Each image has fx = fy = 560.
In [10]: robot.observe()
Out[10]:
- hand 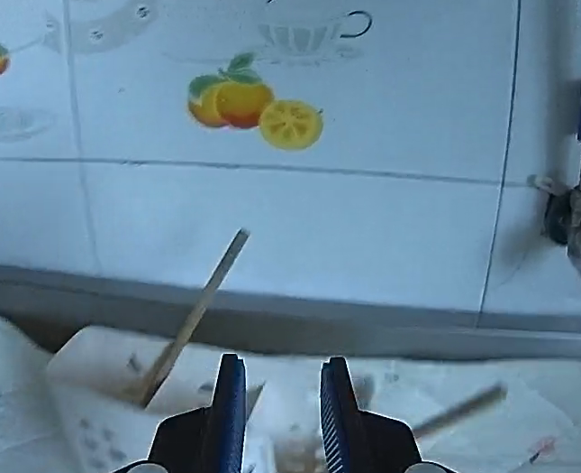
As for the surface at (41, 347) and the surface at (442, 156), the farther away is the surface at (41, 347).
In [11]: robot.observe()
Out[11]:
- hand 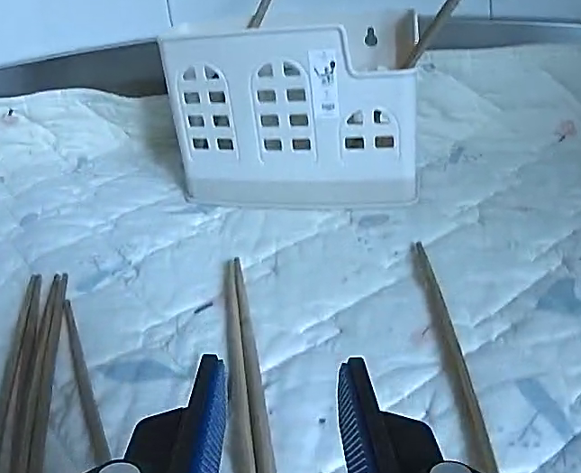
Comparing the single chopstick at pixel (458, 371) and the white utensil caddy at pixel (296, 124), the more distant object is the white utensil caddy.
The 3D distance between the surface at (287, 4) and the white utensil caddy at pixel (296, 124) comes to 19.5 cm.
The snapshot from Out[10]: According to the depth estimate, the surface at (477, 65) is 34.6 cm from the camera.
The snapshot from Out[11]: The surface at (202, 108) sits 41.3 cm from the camera.
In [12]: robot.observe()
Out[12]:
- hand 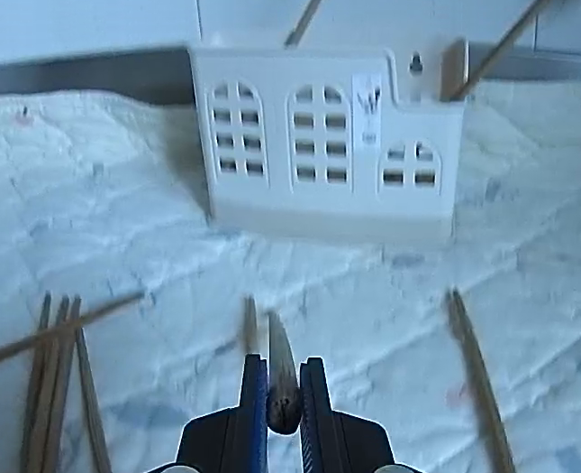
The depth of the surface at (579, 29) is 45.0 cm.
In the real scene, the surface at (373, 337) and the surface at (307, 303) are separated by 5.2 cm, point to point.
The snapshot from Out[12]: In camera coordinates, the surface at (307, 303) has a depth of 34.6 cm.
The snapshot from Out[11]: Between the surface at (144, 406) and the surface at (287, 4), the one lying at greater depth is the surface at (287, 4).
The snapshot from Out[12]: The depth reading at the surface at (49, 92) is 56.7 cm.
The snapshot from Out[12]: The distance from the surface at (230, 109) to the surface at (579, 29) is 34.1 cm.
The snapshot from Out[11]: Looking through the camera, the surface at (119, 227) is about 43.7 cm away.
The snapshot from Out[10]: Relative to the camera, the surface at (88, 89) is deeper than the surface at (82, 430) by 8.5 cm.
